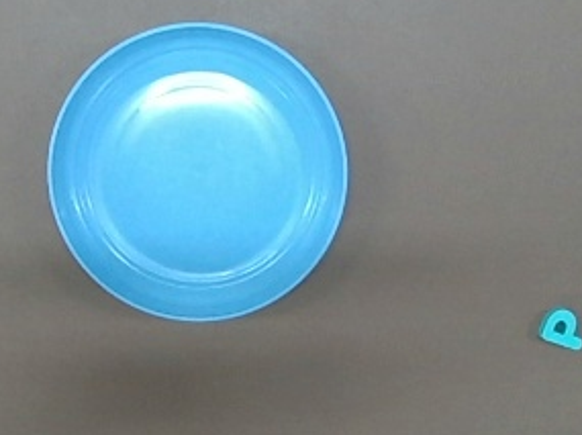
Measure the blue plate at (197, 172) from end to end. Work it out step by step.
Physical size ~ 19.9 cm
Edge pixels: (47, 172), (348, 172)
Size in the image = 348 - 47 = 301 px
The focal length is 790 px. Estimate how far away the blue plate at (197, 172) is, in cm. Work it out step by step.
Distance = focal length * physical size / size in the image = 790 * 19.9 / 301 = 52.2 cm
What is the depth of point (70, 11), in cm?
53.1
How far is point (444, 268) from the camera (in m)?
0.559
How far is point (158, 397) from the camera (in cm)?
57.1
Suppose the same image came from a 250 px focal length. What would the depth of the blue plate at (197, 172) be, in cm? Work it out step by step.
Distance = focal length * physical size / size in the image = 250 * 19.9 / 301 = 16.5 cm
